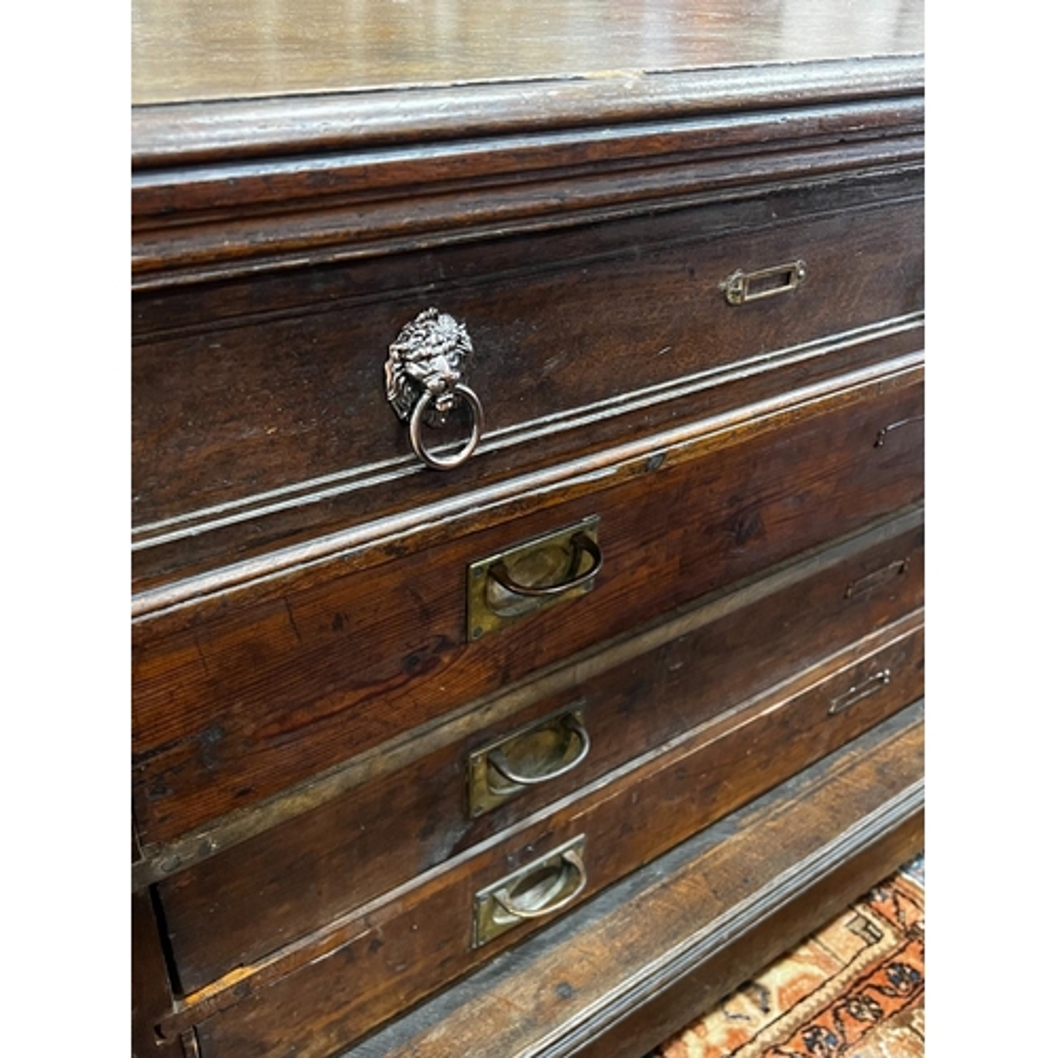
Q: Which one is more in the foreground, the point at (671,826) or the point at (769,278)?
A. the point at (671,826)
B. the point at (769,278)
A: B
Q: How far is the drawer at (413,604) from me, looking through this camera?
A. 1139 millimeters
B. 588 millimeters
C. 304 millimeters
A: A
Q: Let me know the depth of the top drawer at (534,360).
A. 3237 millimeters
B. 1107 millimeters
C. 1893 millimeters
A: B
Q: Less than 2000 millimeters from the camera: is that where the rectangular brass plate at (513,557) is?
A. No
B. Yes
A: B
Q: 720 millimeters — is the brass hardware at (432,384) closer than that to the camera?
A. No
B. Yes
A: A
